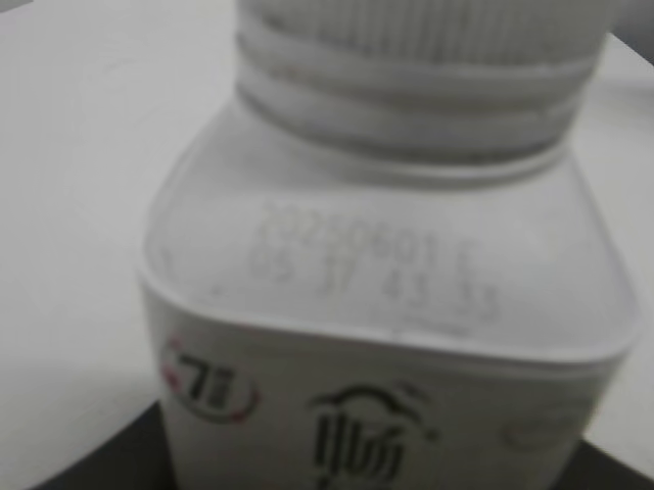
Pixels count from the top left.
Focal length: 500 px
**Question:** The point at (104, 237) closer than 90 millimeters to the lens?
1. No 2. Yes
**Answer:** 1

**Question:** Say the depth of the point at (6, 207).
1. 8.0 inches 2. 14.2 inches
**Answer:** 1

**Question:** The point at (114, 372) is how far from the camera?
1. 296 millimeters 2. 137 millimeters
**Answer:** 2

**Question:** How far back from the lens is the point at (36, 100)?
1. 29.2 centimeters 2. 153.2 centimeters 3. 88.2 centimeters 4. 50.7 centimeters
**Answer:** 1

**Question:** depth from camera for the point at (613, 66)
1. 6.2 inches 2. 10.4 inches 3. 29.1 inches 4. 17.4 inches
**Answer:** 4

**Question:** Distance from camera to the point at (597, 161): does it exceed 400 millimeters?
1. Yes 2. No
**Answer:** 2

